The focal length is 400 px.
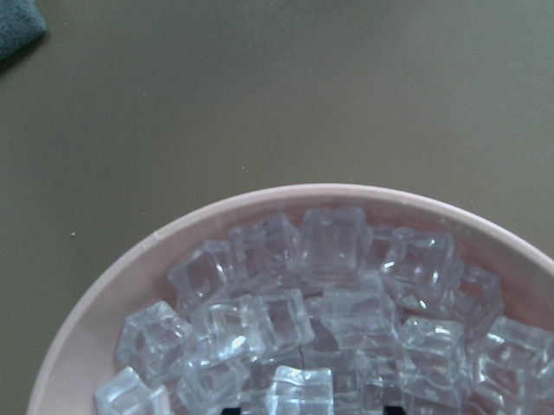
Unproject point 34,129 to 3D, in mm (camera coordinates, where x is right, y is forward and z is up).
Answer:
(-144, 235, 45)

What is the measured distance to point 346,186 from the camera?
0.116m

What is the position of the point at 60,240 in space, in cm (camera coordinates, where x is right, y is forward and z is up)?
(-12.8, 23.5, -2.0)

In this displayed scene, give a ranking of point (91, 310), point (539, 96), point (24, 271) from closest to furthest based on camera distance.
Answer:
point (91, 310)
point (539, 96)
point (24, 271)

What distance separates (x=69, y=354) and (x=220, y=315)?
0.166 feet

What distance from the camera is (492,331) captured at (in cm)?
14.6

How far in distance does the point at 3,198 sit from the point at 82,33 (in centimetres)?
10.8

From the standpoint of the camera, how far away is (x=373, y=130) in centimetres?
21.3

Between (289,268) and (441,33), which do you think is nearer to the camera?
(289,268)

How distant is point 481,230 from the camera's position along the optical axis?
0.380ft

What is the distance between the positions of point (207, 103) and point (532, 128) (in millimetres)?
171

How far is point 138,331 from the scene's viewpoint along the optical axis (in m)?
0.155

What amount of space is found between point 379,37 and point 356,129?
50mm

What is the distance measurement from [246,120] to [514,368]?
16.6 cm

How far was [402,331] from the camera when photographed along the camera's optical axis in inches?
5.86

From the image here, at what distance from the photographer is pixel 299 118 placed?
21.7cm

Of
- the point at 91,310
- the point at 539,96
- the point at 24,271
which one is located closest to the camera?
the point at 91,310

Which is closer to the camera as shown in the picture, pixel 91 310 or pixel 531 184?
pixel 91 310

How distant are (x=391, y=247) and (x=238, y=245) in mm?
55

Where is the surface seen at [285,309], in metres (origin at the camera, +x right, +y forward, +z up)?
(0.003, 0.153, -0.040)

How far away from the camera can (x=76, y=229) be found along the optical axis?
0.233 m

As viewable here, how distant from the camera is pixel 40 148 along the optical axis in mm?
235

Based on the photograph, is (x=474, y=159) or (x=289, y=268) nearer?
(x=289, y=268)
